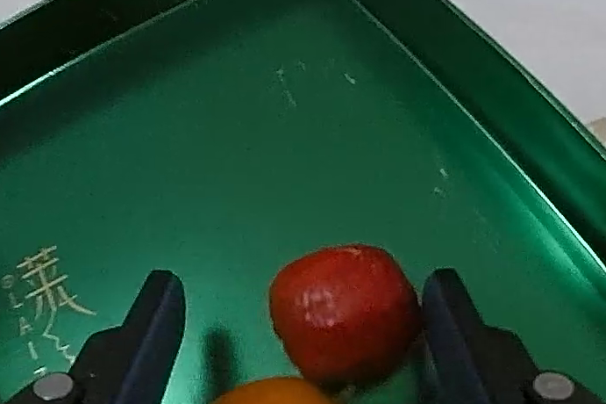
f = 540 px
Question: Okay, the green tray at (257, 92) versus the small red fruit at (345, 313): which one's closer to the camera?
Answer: Should be the small red fruit.

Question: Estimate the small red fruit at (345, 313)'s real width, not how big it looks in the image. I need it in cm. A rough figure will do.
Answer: I'd say 3 cm.

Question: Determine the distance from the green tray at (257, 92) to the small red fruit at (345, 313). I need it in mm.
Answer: 99 mm

